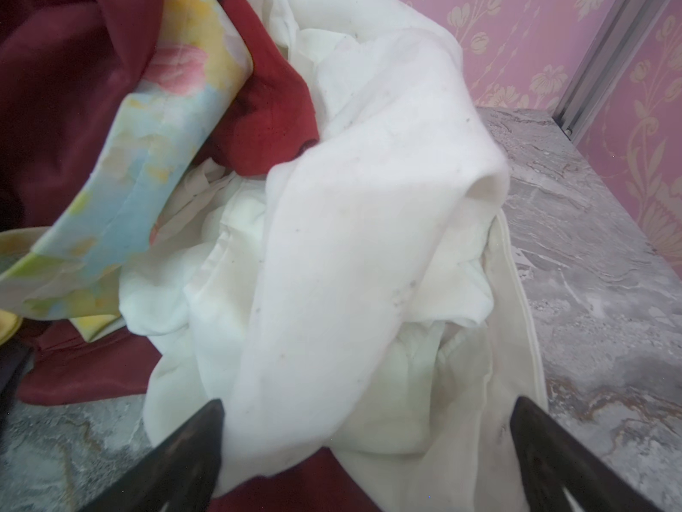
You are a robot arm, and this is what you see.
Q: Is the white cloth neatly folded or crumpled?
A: Crumpled in a heap
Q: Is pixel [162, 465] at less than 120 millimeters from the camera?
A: yes
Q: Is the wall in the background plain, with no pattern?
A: No, the pink wall has a floral pattern.
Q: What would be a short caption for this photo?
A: Pile of clothes on a marbled surface
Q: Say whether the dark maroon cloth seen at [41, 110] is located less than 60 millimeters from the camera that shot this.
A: no
